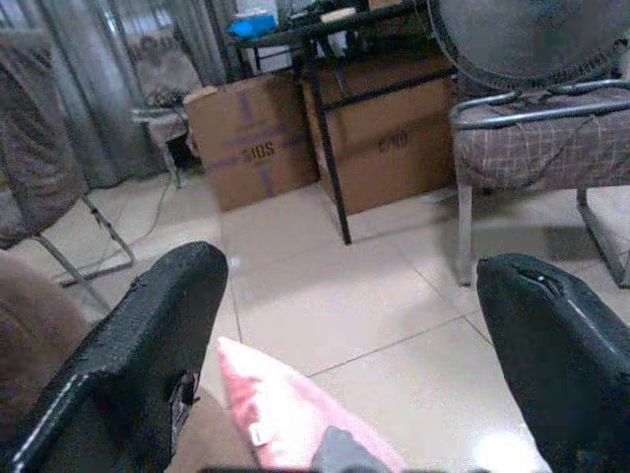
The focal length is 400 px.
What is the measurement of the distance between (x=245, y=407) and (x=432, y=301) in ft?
2.15

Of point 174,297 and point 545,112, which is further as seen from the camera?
point 545,112

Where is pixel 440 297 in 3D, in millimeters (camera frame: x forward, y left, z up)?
(1033, -312, -156)

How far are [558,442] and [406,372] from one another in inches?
33.08

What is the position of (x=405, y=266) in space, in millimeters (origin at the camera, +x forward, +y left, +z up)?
(1176, -252, -89)

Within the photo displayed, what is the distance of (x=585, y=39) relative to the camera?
2.683ft

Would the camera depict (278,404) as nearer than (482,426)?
Yes

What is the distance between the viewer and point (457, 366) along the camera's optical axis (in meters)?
0.85

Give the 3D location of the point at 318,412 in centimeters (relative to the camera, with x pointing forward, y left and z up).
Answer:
(49.4, 0.0, -21.6)

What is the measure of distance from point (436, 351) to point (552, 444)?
873 mm

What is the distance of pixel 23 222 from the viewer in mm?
1074

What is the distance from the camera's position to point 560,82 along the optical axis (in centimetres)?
91.7

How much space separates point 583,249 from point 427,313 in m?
0.47

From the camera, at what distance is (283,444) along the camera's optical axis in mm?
434

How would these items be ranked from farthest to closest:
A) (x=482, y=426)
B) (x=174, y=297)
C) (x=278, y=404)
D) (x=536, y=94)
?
1. (x=536, y=94)
2. (x=482, y=426)
3. (x=278, y=404)
4. (x=174, y=297)

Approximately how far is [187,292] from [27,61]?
1258 millimetres

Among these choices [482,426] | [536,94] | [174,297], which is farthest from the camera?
[536,94]

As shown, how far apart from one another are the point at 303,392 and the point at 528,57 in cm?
81.1

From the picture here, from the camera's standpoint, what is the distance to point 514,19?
80.9 centimetres

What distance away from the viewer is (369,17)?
1053 millimetres

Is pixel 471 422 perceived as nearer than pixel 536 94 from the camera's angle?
Yes

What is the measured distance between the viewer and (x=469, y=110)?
3.329ft

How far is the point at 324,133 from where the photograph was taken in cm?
118.8
